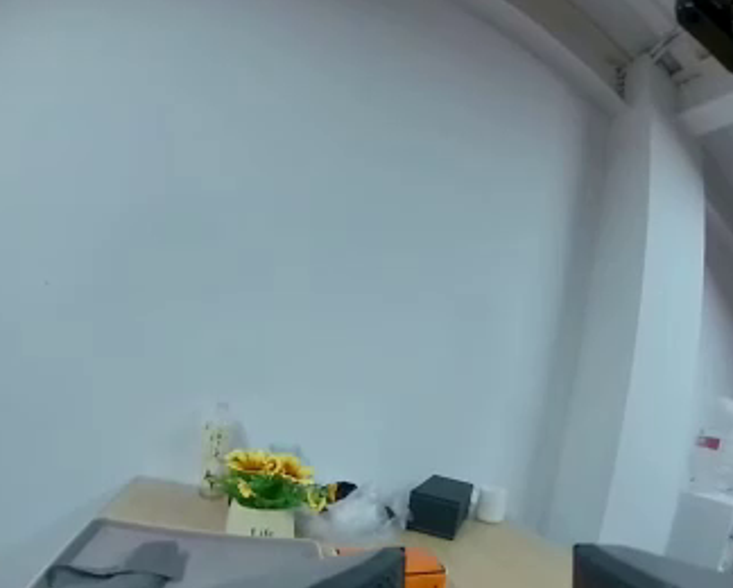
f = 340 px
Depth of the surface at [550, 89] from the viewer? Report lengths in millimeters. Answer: 1302 millimeters
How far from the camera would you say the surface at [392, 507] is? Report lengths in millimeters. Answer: 746 millimeters
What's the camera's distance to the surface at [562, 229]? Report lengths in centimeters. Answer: 121.0 centimeters
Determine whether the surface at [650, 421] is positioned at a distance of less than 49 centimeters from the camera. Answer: no
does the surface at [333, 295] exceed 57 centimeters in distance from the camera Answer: yes
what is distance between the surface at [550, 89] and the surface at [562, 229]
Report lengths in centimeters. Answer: 65.3 centimeters
